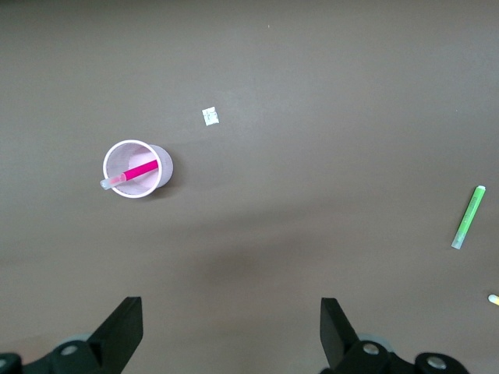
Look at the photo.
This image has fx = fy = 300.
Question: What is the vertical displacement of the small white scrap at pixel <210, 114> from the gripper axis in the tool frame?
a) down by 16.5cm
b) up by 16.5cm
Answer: b

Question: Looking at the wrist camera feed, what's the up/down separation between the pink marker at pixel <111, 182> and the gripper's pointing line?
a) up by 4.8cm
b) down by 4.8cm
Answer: a

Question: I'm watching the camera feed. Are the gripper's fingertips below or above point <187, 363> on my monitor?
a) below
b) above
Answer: b

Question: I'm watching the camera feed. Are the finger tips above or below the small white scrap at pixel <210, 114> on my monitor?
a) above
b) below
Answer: b

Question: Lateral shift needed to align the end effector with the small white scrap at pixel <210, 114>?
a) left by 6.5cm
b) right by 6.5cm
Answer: a

